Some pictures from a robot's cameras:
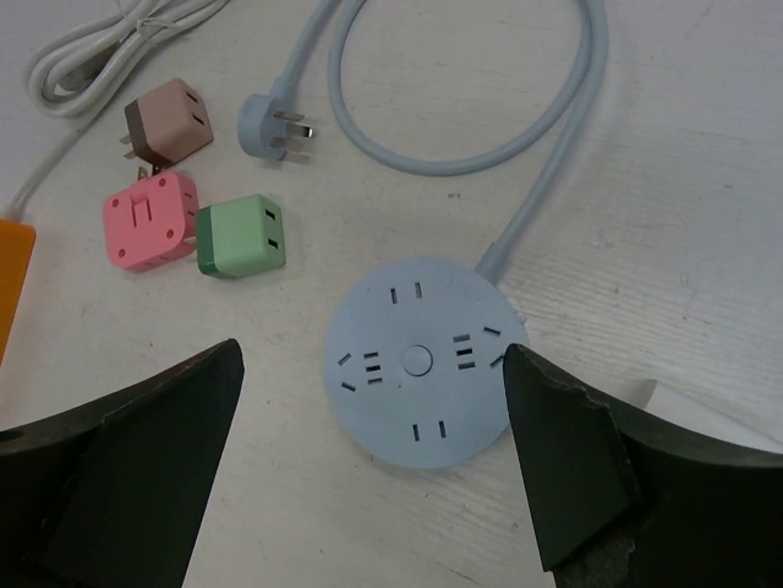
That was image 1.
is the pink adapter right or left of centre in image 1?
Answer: left
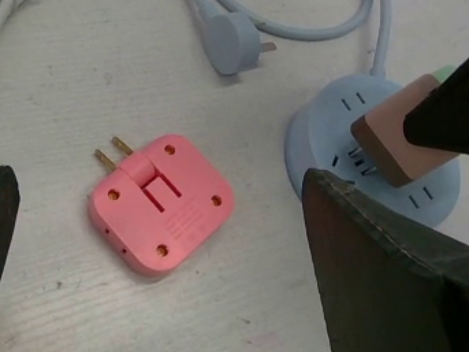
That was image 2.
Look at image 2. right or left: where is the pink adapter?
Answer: left
